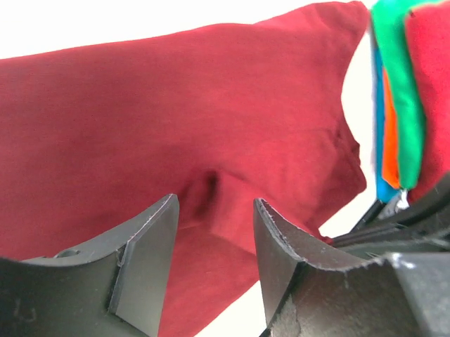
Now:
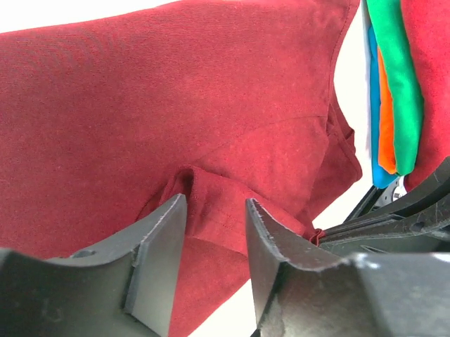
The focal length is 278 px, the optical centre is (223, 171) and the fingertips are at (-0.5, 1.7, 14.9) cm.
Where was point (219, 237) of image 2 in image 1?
[236, 237]
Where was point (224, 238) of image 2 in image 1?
[240, 238]
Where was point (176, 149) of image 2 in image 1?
[200, 154]
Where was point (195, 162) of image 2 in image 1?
[216, 167]
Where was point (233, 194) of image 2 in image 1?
[250, 197]
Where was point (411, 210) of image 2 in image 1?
[413, 220]
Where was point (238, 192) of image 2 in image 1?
[255, 195]
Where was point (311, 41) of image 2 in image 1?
[324, 61]
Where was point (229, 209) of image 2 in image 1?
[246, 210]
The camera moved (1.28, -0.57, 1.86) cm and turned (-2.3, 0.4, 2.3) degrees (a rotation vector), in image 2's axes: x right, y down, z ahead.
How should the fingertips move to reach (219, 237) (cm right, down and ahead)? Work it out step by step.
Same point in image 1: (236, 237)
Lens distortion: small
Corrected for the turn = (236, 237) rotated by (2.3, -0.4, -2.3) degrees = (236, 225)
Parallax in x = 236 - 219 = 17 px
Pixels from centre = 236 - 223 = 13 px
Depth = (focal length * move right - pixels from centre * move ahead) / parallax = (278 * 1.28 - 13 * 1.86) / 17 = (355.84 - 24.18) / 17 = 331.66 / 17 = 19.5 cm
Right of the camera = (x - centre x) * depth / focal length = (219 - 223) * 19.5 / 278 = -0.3 cm
Down from the camera = (y - centre y) * depth / focal length = (237 - 171) * 19.5 / 278 = 4.6 cm
Offset = (right, down, depth) - fingertips = (-0.3, 4.6, 19.5) - (-0.5, 1.7, 14.9) = (0.2, 2.9, 4.6) cm
Between the fingers? no
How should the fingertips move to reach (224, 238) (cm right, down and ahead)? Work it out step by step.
Same point in image 1: (240, 238)
Lens distortion: small
Corrected for the turn = (240, 238) rotated by (2.3, -0.4, -2.3) degrees = (240, 226)
Parallax in x = 240 - 224 = 16 px
Pixels from centre = 240 - 223 = 17 px
Depth = (focal length * move right - pixels from centre * move ahead) / parallax = (278 * 1.28 - 17 * 1.86) / 16 = (355.84 - 31.62) / 16 = 324.22 / 16 = 20.3 cm
Right of the camera = (x - centre x) * depth / focal length = (224 - 223) * 20.3 / 278 = 0.1 cm
Down from the camera = (y - centre y) * depth / focal length = (238 - 171) * 20.3 / 278 = 4.9 cm
Offset = (right, down, depth) - fingertips = (0.1, 4.9, 20.3) - (-0.5, 1.7, 14.9) = (0.6, 3.2, 5.4) cm
Between the fingers? no
